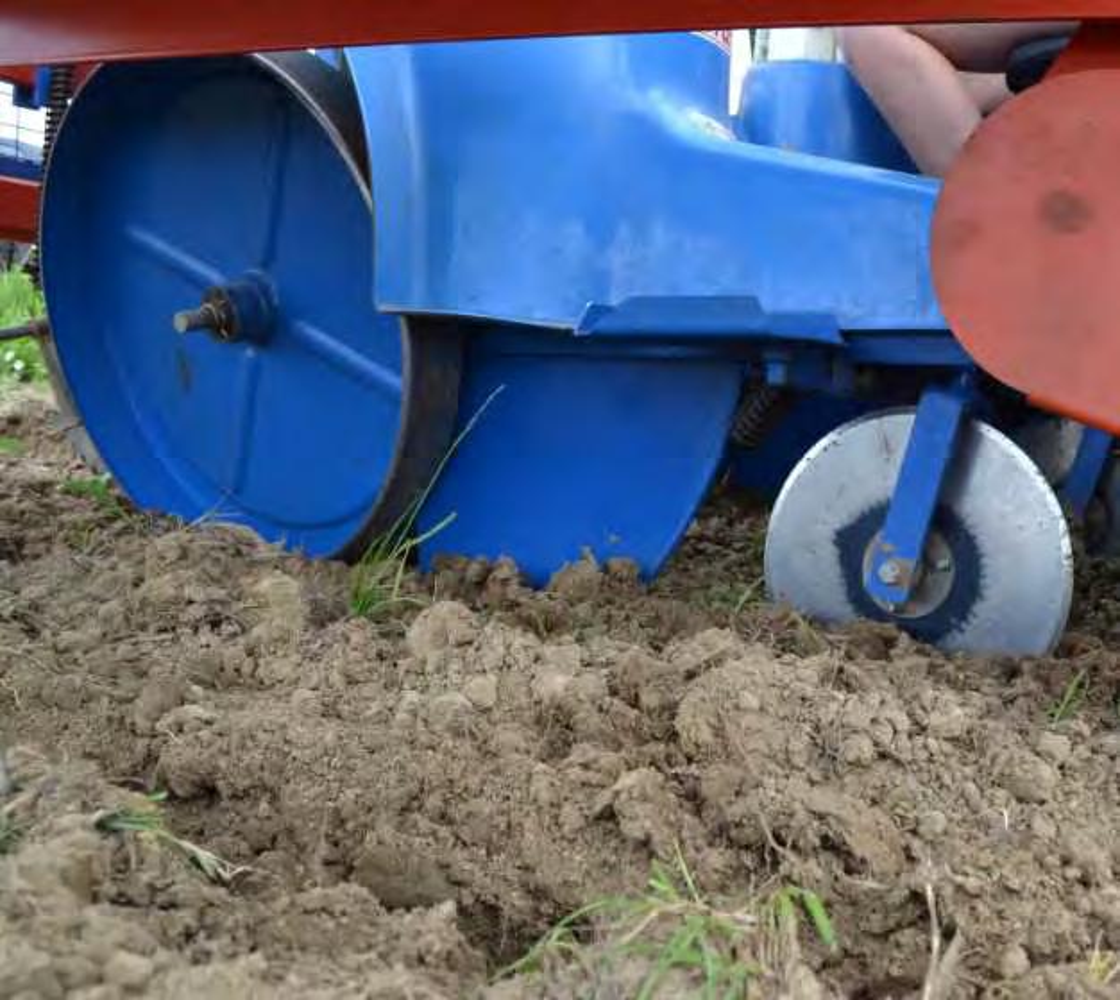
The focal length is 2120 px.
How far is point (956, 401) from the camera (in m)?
2.10
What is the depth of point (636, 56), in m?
2.29
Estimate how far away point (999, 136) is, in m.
1.77
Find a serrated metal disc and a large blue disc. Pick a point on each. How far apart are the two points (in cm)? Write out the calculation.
Serrated metal disc: at (977, 508), depth: about 212.0 cm
Large blue disc: at (212, 228), depth: about 267.7 cm
Difference in the image plane: about 92.8 cm
Depth difference = 267.7 - 212.0 = 55.7 cm
Total distance = sqrt(difference in the image plane^2 + depth difference^2) = sqrt(92.8^2 + 55.7^2) = 108.2 cm
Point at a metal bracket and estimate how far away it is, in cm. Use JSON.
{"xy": [916, 494], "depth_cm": 210.6}
